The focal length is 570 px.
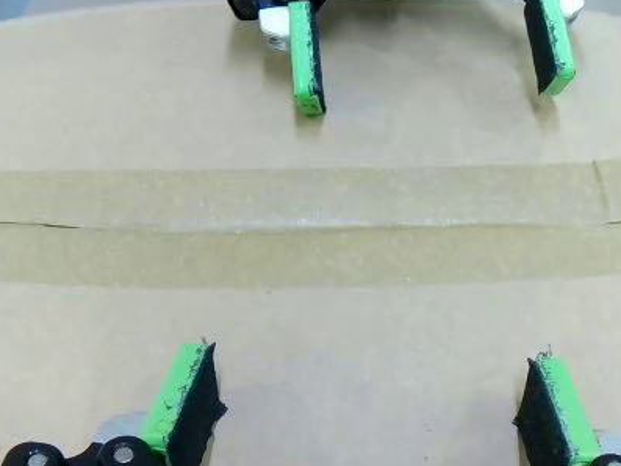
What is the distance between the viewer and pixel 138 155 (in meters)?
0.203

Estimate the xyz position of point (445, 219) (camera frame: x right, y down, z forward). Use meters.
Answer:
(0.044, -0.004, 0.181)

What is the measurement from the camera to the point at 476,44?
0.228 metres

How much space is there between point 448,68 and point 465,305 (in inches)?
4.11

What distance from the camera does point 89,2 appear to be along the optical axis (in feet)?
1.433

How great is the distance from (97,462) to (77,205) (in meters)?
0.117

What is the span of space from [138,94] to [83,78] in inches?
1.09

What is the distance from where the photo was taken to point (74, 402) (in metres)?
0.147

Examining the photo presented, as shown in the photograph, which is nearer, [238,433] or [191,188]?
[238,433]

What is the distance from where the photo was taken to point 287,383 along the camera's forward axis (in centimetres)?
15.5

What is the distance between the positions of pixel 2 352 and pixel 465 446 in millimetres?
138

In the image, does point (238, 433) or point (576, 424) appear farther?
point (238, 433)

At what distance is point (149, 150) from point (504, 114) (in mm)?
134

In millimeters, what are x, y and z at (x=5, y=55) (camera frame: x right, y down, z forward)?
(-145, -83, 233)

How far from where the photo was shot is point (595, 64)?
0.218 meters

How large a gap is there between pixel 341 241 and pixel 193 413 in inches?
3.08

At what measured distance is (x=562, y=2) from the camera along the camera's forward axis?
185 millimetres

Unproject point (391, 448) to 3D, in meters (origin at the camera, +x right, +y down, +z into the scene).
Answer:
(0.021, 0.056, 0.140)

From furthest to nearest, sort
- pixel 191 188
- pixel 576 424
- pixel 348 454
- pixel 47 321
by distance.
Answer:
pixel 191 188, pixel 47 321, pixel 348 454, pixel 576 424

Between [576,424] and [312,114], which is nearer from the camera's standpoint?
[576,424]

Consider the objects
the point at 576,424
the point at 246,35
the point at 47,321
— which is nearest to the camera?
the point at 576,424

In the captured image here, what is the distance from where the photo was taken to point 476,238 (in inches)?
6.94

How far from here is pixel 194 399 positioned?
12.4 cm
